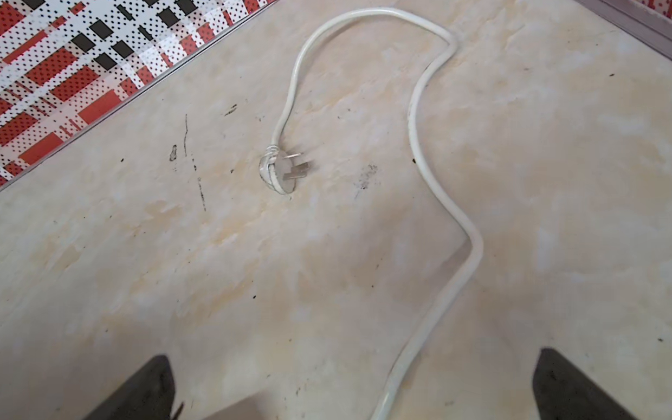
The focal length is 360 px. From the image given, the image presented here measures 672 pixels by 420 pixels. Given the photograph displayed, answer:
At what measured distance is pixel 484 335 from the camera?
0.655 ft

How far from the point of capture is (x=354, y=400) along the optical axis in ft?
0.701

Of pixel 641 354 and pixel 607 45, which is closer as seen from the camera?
pixel 641 354

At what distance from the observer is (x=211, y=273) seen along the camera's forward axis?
0.299m

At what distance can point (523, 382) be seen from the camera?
18.4 cm

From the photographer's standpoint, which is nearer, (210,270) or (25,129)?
(210,270)

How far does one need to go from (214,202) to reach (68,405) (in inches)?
7.00

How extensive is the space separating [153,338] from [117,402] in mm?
237

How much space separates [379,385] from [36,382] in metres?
0.301

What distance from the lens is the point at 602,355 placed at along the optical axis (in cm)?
17.6

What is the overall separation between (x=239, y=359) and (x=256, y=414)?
0.035 m

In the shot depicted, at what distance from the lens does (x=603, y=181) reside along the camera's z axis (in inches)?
8.06

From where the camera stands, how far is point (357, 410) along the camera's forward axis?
0.211m

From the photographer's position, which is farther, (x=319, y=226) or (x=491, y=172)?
(x=319, y=226)

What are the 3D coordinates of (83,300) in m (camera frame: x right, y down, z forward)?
(-0.231, 0.075, 0.350)

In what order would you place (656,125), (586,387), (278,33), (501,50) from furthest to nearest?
1. (278,33)
2. (501,50)
3. (656,125)
4. (586,387)

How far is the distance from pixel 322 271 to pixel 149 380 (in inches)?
6.66

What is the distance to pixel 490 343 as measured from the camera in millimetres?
197

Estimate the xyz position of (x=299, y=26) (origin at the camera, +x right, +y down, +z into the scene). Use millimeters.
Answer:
(-42, -200, 408)

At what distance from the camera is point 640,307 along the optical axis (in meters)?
0.176

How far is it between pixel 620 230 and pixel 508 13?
0.621 ft

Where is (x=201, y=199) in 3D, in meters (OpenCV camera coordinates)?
(-0.124, -0.010, 0.342)

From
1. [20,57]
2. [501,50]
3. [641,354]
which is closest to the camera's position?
[641,354]
